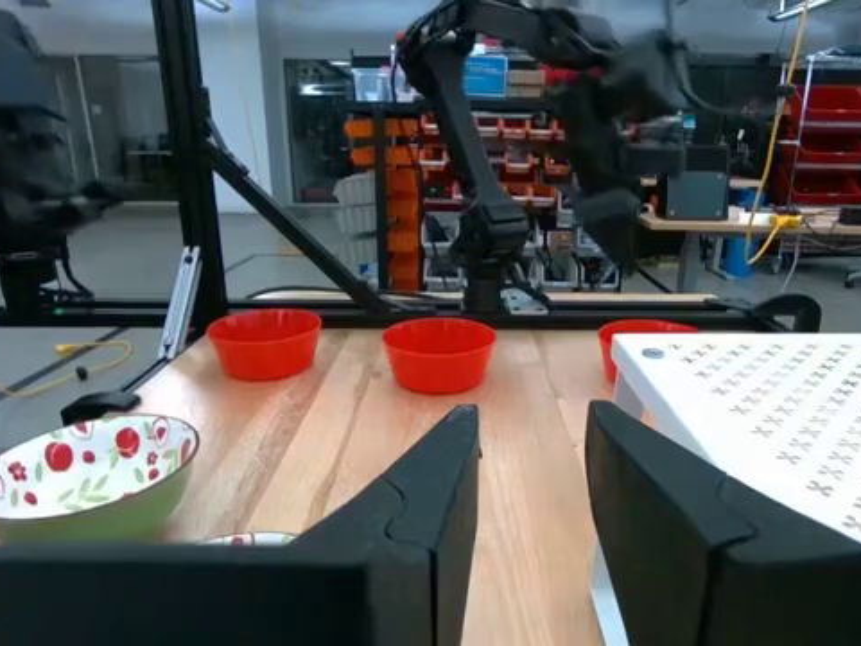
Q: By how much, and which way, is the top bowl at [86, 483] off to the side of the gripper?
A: 27.7 cm left
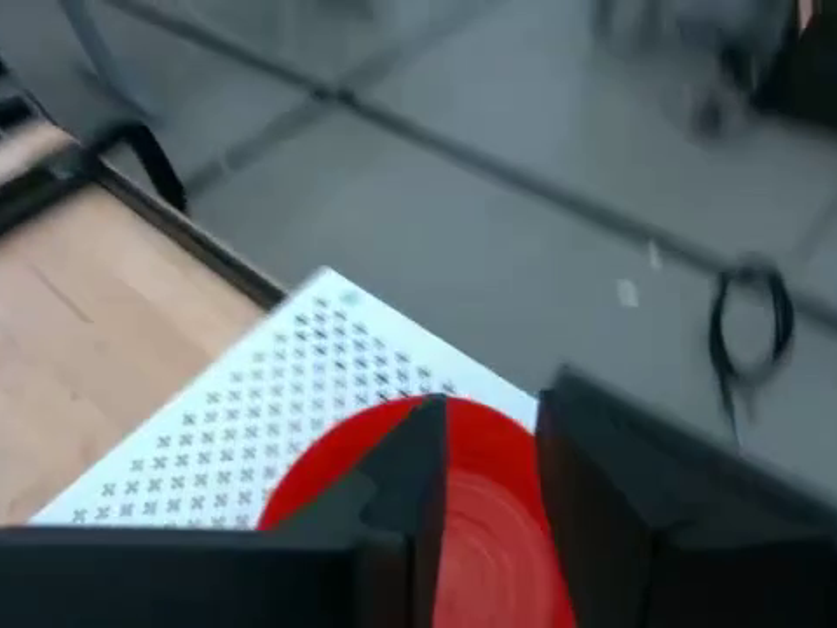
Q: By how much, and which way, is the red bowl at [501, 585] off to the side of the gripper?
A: 1.2 cm right
